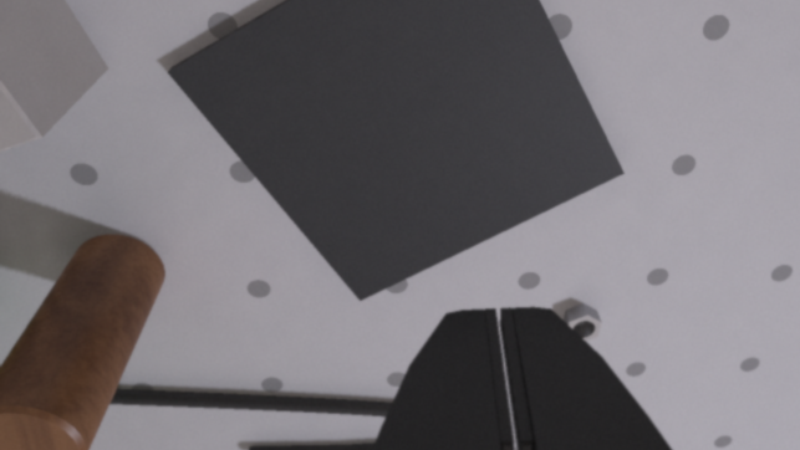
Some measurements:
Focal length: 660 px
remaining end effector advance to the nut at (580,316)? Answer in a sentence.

The axial distance from the jaws to the nut at (580,316) is 9.6 cm.

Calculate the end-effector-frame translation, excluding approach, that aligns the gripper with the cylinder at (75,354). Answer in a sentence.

To point right at the cylinder at (75,354), I need to shift 10.9 cm to the left and 5.3 cm down.

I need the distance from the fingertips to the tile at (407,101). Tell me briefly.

Distance from the fingertips to the tile at (407,101): 9.8 cm.

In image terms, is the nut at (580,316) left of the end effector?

No.

